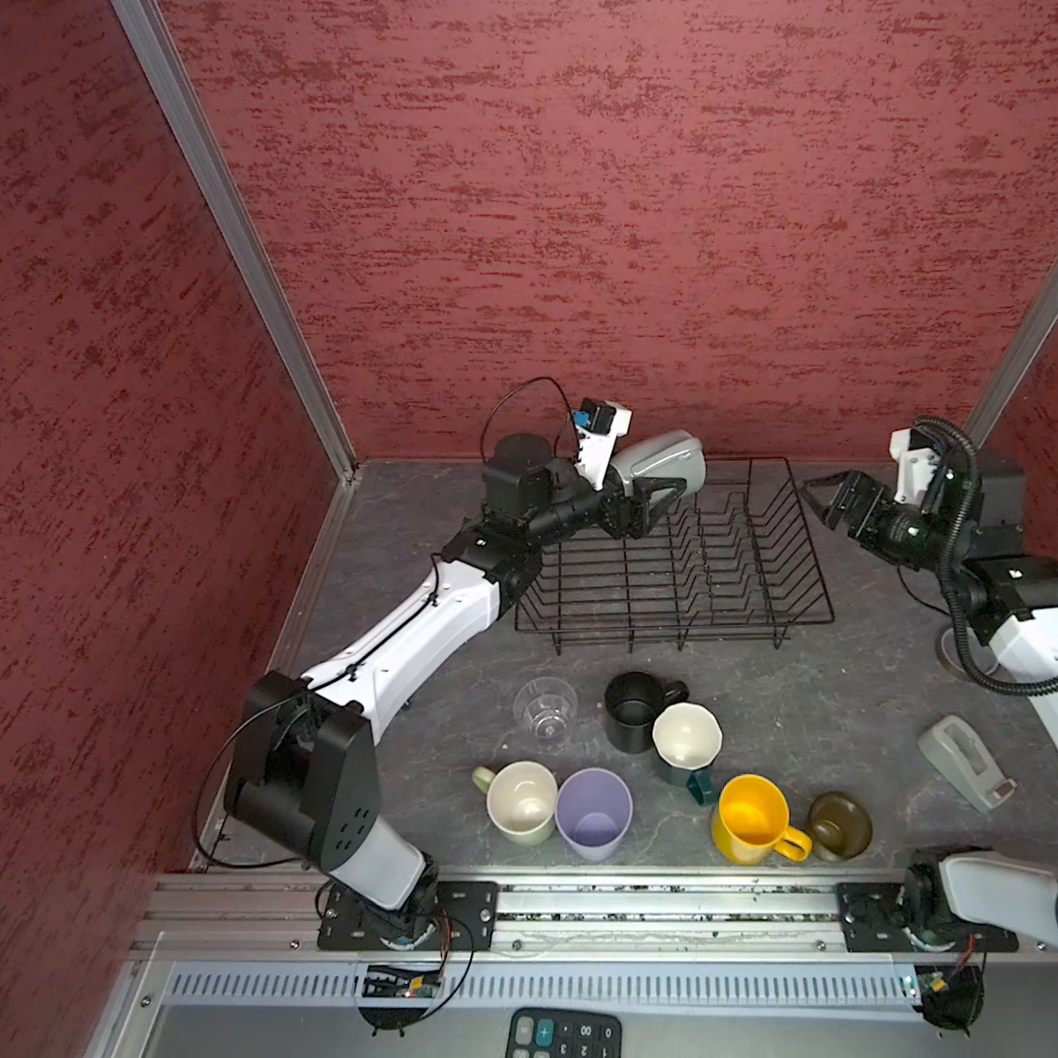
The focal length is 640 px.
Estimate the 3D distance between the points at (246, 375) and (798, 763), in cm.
97.8
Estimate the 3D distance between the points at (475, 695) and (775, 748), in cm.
43.6
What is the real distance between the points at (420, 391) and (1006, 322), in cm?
99.9
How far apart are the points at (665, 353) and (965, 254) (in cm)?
47.2
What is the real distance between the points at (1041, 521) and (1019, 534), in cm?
55.5
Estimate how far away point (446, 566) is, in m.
0.592
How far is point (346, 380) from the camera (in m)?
1.128
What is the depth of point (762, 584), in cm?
104.6
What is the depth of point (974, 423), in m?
1.174
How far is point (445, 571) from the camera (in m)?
0.587
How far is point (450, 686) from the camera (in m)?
0.948
